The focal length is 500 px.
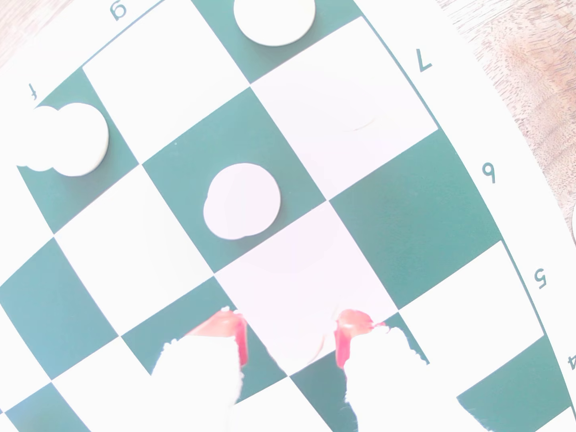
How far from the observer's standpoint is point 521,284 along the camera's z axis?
0.441ft

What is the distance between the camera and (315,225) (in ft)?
0.44

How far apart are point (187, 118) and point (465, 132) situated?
0.08 m

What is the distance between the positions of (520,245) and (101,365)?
13.7 cm

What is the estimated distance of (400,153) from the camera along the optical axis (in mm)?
131

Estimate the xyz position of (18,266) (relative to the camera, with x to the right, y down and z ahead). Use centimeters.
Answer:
(-9.0, 1.6, 14.1)

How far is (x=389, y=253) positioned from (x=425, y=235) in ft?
0.04

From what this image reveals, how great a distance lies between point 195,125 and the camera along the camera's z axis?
0.13 meters

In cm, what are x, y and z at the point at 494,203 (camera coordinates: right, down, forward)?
(5.9, -0.4, 13.2)

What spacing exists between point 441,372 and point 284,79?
0.323 feet

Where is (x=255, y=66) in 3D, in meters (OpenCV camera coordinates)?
(-0.009, -0.041, 0.130)

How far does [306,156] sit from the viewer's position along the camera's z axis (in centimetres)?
13.2

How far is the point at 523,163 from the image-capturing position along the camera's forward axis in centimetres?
13.0

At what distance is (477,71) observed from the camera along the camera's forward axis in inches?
4.99

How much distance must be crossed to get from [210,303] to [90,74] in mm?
78

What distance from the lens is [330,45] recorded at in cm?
12.8

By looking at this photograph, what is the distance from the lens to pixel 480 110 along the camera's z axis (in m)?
0.13

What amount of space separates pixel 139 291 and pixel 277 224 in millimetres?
46
